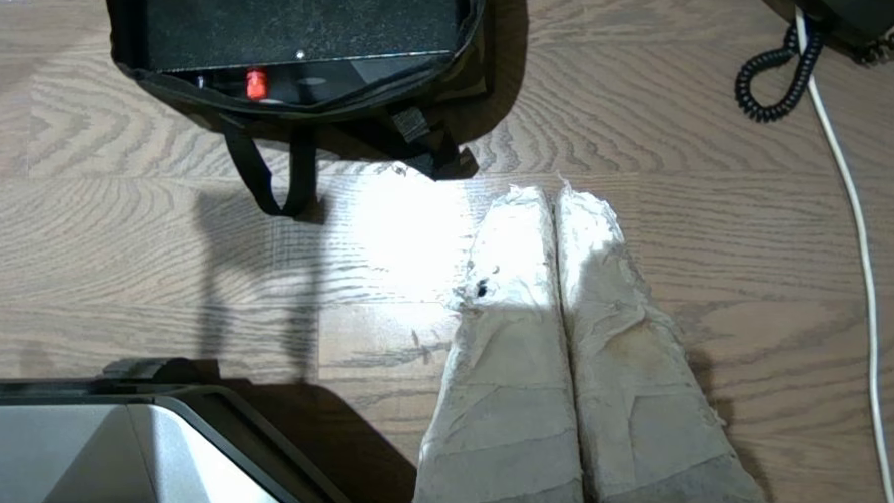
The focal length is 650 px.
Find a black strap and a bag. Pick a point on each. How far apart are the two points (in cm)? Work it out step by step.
Black strap: at (257, 177), depth ≈ 58.0 cm
Bag: at (297, 0), depth ≈ 53.3 cm
Offset across the image ≈ 15.0 cm
Depth offset = 58.0 - 53.3 = 4.7 cm
Straight-line distance = sqrt(offset across the image^2 + depth offset^2) = sqrt(15.0^2 + 4.7^2) = 15.7 cm
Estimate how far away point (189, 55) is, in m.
0.53
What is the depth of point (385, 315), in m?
0.66
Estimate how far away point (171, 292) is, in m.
0.67
